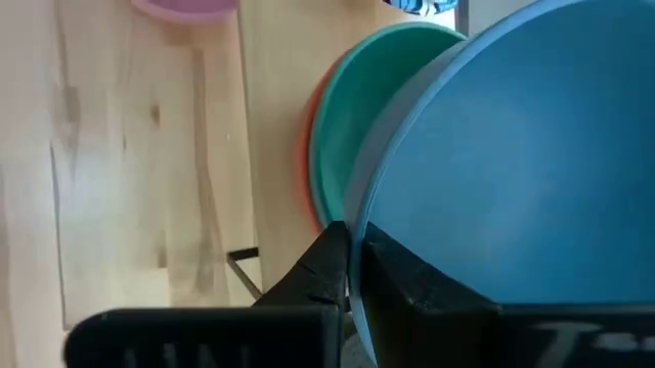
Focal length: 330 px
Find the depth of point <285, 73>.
0.233 m

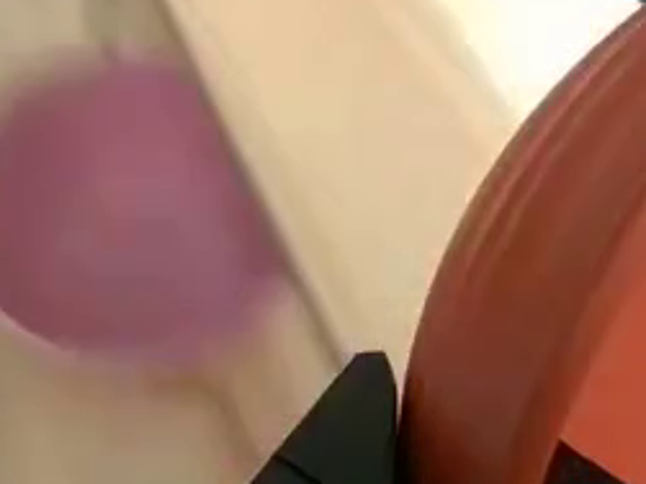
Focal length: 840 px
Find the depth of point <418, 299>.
0.271 m

